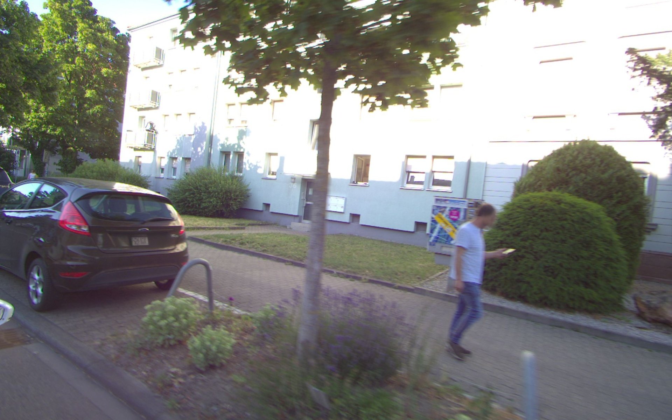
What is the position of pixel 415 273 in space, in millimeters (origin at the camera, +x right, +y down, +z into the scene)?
(1774, 1175, 7810)

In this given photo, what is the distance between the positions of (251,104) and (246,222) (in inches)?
570

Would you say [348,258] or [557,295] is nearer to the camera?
[557,295]

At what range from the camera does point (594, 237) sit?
6.01 meters

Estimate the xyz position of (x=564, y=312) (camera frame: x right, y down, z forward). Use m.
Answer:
(3.89, 1.54, 5.92)

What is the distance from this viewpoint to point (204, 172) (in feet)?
60.3

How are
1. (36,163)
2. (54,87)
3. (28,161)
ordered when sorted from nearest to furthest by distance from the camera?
(54,87), (36,163), (28,161)

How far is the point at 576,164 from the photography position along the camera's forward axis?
862 cm

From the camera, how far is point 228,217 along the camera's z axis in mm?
18449

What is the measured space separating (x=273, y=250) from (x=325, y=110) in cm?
685

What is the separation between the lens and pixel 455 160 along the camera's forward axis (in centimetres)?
1342

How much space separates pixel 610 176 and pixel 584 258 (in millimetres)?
3401

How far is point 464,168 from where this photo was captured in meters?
13.2

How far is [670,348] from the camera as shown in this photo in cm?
473

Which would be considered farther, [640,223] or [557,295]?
[640,223]

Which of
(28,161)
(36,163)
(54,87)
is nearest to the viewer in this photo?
(54,87)

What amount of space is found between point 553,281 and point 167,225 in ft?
20.3

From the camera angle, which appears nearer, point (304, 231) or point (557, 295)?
point (557, 295)

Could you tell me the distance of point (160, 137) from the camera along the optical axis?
2316 cm

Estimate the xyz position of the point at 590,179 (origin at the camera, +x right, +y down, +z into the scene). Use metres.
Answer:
(5.96, -0.92, 8.14)

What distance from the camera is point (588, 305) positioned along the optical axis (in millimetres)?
5860

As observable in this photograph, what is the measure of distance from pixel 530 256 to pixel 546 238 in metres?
0.42

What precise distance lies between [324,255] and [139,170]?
2677cm
